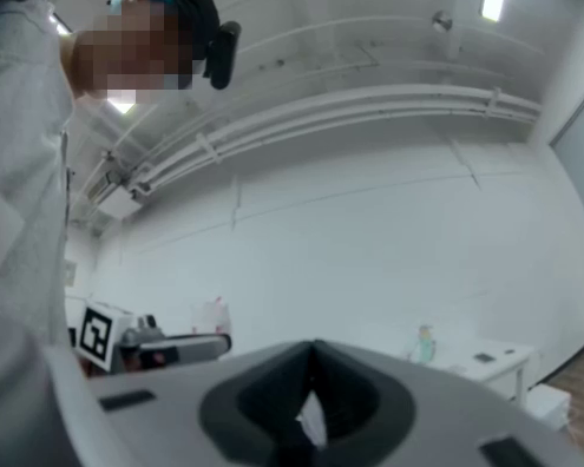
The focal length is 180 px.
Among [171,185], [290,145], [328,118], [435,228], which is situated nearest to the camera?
[435,228]

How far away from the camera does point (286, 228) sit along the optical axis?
164.8cm

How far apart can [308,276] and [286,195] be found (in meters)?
0.869

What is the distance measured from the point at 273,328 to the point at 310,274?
1.798 ft

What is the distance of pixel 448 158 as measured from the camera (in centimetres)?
139.2

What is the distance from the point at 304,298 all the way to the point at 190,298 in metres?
1.265

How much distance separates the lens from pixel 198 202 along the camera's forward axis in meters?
2.270

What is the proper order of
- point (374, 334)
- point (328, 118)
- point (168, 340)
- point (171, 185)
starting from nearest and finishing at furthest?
point (168, 340), point (374, 334), point (328, 118), point (171, 185)

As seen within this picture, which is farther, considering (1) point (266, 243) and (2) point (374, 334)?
(1) point (266, 243)

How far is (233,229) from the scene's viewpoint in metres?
1.861

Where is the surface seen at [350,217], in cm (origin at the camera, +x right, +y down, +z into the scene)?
(50.5, -14.4, 148.1)

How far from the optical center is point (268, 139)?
1.672 meters

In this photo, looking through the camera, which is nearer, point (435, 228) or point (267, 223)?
point (435, 228)

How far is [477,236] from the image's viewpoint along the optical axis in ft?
3.405

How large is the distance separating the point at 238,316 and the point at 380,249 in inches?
52.90

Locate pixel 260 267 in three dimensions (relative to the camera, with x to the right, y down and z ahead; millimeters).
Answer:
(-290, 299, 1580)

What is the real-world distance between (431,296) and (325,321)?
32.77 inches

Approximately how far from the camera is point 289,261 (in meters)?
1.508

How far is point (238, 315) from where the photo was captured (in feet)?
4.819

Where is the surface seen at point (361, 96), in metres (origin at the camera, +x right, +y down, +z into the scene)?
(0.548, -1.175, 1.250)

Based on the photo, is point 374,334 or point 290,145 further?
point 290,145

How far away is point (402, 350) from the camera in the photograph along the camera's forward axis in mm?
955

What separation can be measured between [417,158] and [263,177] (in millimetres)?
1662
